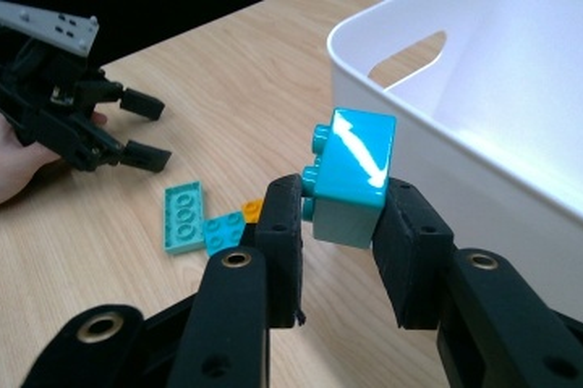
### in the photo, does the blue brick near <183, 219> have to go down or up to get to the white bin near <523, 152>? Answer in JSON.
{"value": "up"}

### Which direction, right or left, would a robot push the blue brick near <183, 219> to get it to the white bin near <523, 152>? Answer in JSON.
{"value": "right"}

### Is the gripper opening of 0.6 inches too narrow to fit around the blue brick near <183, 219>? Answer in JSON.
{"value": true}

